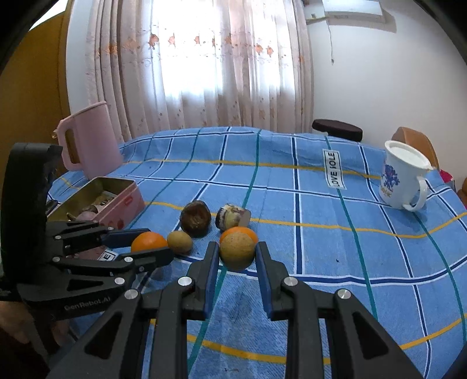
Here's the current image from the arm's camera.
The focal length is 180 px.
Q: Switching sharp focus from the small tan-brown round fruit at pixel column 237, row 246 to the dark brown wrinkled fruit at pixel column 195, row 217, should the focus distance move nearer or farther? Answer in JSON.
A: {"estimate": "farther"}
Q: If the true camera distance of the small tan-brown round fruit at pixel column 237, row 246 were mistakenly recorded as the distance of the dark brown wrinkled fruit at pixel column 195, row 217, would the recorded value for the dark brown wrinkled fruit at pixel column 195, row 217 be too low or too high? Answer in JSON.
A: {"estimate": "too low"}
